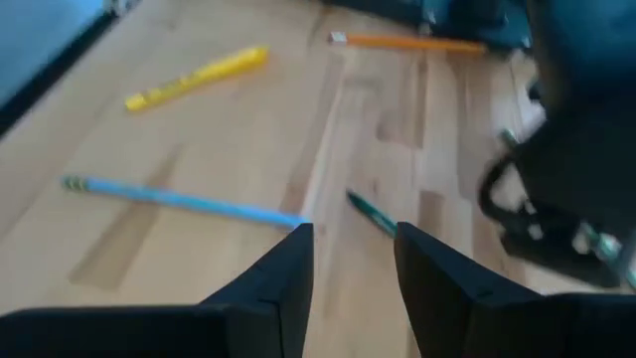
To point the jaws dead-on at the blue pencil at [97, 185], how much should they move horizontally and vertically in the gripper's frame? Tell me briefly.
You'd move 6.6 inches to the left and 1.0 inches down.

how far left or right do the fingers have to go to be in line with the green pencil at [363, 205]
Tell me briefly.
0.7 inches to the right, approximately.

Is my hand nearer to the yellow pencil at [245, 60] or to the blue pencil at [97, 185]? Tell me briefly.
It's the blue pencil that's closer.

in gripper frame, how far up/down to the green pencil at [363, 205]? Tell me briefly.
The gripper should go 1.9 inches down.

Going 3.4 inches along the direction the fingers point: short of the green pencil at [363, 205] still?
Yes

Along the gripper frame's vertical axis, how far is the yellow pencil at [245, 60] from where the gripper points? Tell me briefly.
Go 2.2 inches up.

